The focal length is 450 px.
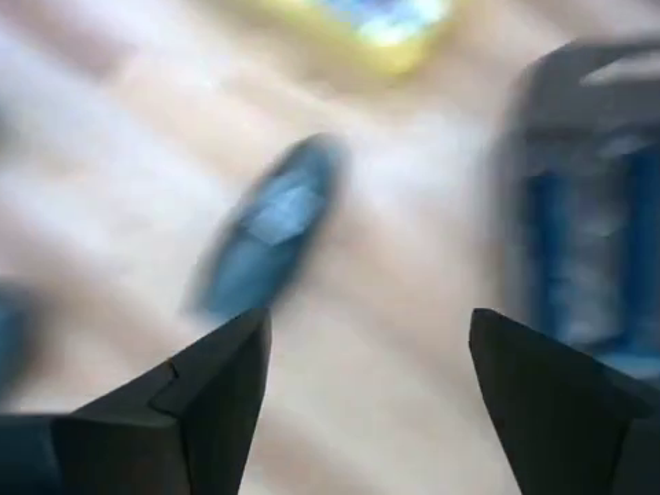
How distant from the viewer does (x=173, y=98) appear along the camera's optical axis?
0.28 m

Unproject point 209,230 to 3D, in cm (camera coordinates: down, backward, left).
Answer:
(-1.0, -27.0, 7.2)

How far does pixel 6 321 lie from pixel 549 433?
277 mm

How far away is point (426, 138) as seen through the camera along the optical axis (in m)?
0.26

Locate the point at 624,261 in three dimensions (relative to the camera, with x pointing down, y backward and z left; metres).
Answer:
(0.008, -0.242, -0.161)

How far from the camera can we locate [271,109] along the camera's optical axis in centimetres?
26.9

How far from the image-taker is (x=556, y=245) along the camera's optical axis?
24.6 cm

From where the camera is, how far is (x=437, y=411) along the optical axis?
255mm

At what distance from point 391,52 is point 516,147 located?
89 millimetres

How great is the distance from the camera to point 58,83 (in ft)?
0.93

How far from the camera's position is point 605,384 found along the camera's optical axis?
2.64 inches

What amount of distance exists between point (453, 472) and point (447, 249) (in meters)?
0.13

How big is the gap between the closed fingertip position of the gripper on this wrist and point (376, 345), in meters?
0.16

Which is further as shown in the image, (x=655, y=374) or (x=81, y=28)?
(x=81, y=28)

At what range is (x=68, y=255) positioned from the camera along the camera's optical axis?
27.8 cm

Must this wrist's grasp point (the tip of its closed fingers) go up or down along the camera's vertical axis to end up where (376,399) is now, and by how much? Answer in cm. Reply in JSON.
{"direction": "down", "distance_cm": 6.9}

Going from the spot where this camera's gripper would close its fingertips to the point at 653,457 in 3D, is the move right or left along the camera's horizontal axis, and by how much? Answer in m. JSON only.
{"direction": "right", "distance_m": 0.029}

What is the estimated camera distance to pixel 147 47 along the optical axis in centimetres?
27.8

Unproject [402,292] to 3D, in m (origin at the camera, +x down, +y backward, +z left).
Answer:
(0.026, -0.259, -0.042)

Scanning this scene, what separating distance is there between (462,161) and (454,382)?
127 millimetres

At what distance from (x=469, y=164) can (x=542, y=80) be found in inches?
2.43

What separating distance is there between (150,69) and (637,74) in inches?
11.16

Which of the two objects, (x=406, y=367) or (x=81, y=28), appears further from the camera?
(x=81, y=28)

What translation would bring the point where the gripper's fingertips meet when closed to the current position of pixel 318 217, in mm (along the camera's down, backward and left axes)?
(-36, -143, 17)
